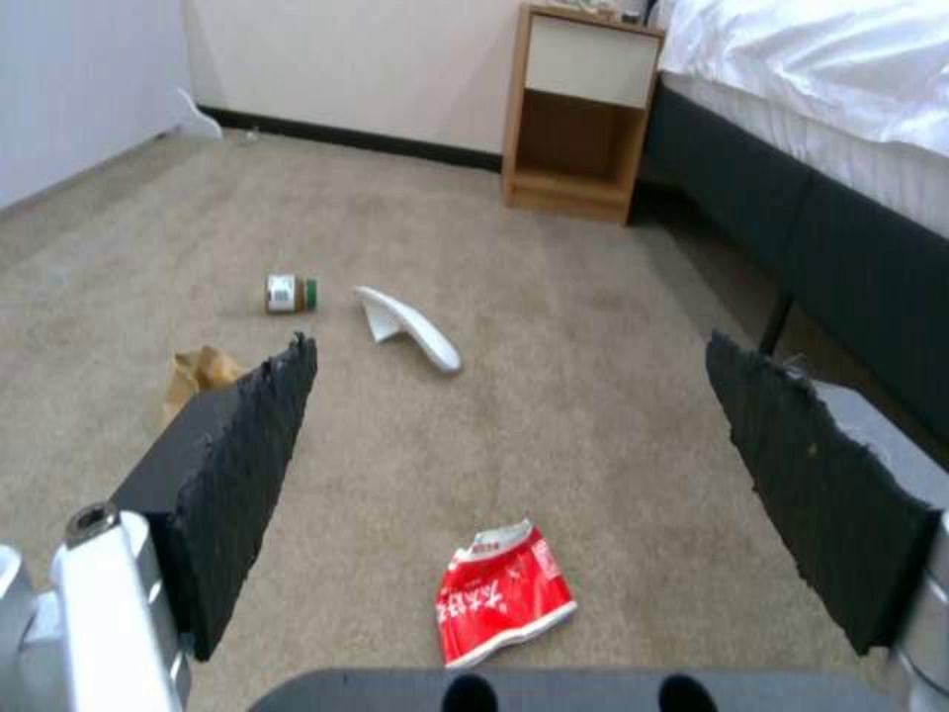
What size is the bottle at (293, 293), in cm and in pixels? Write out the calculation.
True size ≈ 9.2 cm
Edge pixels: (265, 293), (316, 293)
Size in the image = 316 - 265 = 51 px
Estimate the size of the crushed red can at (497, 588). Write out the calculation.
True size ≈ 14.9 cm
Edge pixels: (437, 615), (555, 563)
Size in the image = √((555 - 437)² + (615 - 563)²) = 129 px
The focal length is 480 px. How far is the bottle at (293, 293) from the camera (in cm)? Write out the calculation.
Depth = focal length × true size / size in the image = 480 × 9.2 / 51 = 86.6 cm
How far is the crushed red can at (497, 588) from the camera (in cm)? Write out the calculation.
Depth = focal length × true size / size in the image = 480 × 14.9 / 129 = 55.4 cm
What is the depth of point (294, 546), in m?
0.574
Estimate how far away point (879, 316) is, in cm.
67.9
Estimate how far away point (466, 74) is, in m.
1.685
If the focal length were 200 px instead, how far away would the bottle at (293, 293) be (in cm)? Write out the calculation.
Depth = focal length × true size / size in the image = 200 × 9.2 / 51 = 36.1 cm
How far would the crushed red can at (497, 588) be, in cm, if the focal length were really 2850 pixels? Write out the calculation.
Depth = focal length × true size / size in the image = 2850 × 14.9 / 129 = 329.2 cm
